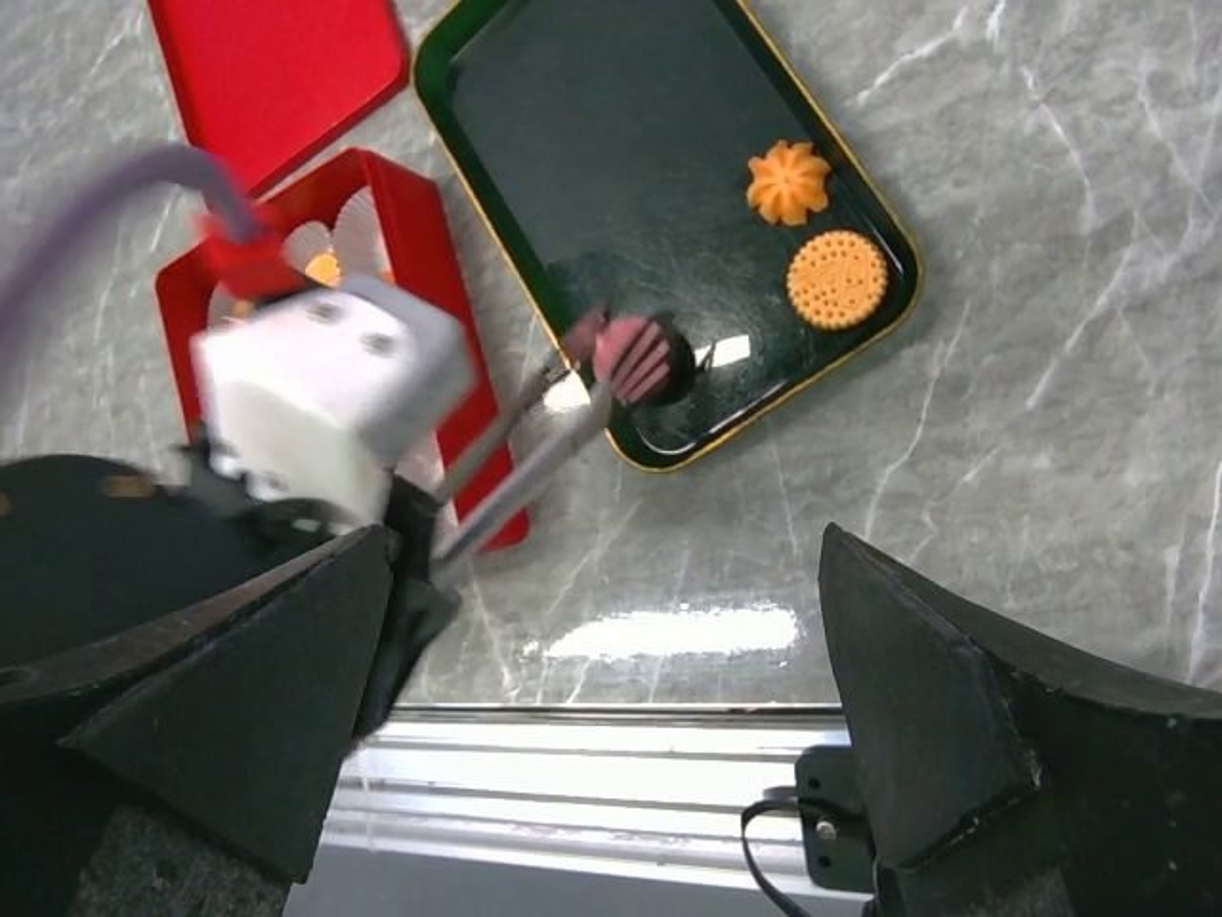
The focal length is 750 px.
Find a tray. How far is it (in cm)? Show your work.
Position in the image: (573, 153)
Endpoints: (515, 267), (812, 95)
Apparent span = sqrt((812 - 515)^2 + (267 - 95)^2) = 343 px
True span ≈ 18.6 cm
Depth = focal length * true span / apparent span = 750 * 18.6 / 343 = 40.7 cm
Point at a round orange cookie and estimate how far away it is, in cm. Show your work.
Position in the image: (837, 279)
Endpoints: (801, 315), (874, 242)
Apparent span = sqrt((874 - 801)^2 + (315 - 242)^2) = 103 px
True span ≈ 4.8 cm
Depth = focal length * true span / apparent span = 750 * 4.8 / 103 = 35.0 cm
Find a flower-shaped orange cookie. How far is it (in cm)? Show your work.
Position in the image: (789, 182)
Endpoints: (786, 224), (792, 142)
Apparent span = sqrt((792 - 786)^2 + (224 - 142)^2) = 82 px
True span ≈ 4.1 cm
Depth = focal length * true span / apparent span = 750 * 4.1 / 82 = 37.5 cm
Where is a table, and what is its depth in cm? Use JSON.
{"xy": [1070, 402], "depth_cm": 34.3}
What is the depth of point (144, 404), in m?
0.609
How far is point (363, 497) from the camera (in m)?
0.196
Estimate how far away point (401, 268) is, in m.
0.426
